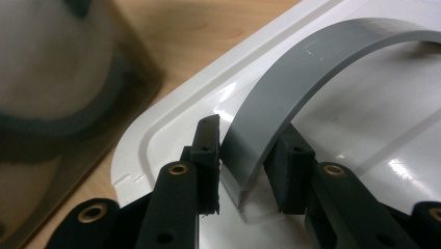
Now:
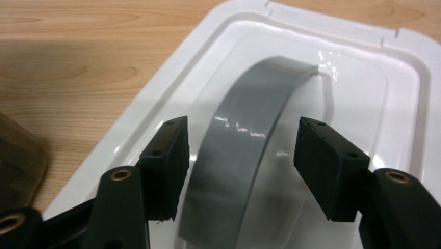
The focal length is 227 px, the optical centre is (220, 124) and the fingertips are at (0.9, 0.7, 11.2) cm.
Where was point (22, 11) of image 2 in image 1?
out of view
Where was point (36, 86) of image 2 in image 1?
[171, 33]
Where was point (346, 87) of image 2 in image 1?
out of view
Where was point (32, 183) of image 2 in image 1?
[147, 95]
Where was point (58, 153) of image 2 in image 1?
[168, 82]
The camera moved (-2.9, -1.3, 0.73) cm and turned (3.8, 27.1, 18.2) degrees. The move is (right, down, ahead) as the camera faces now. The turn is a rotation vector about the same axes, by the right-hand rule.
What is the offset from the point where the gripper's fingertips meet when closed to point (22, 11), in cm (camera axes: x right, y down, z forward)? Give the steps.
In image 1: out of view, so can't triangulate
Depth: about 21.9 cm
Right of the camera = (x - centre x) * depth / focal length = (22 - 220) * 21.9 / 227 = -19.1 cm
Down from the camera = (y - centre y) * depth / focal length = (11 - 124) * 21.9 / 227 = -10.9 cm
From the fingertips = (right, down, depth) - fingertips = (-19.1, -10.9, 21.9) - (0.9, 0.7, 11.2) = (-20.0, -11.6, 10.7) cm
Would the fingertips close on that exact spot? no
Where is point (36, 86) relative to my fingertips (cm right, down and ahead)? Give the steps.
In image 1: (171, 33)
Lens distortion: small
Without the rotation = (171, 33) rotated by (-3.8, -27.1, -18.2) degrees = (5, 71)
Parallax in x = 5 - 36 = -31 px
Pixels from centre = 5 - 220 = -215 px
Depth = (focal length * move right - pixels from centre * move ahead) / parallax = (227 * (-2.9) - (-215) * 0.73) / (-31) = (-658.3 - (-156.95)) / (-31) = -501.35 / (-31) = 16.2 cm
Right of the camera = (x - centre x) * depth / focal length = (36 - 220) * 16.2 / 227 = -13.1 cm
Down from the camera = (y - centre y) * depth / focal length = (86 - 124) * 16.2 / 227 = -2.7 cm
From the fingertips = (right, down, depth) - fingertips = (-13.1, -2.7, 16.2) - (0.9, 0.7, 11.2) = (-14.0, -3.4, 5.0) cm
Would the fingertips close on that exact spot? no
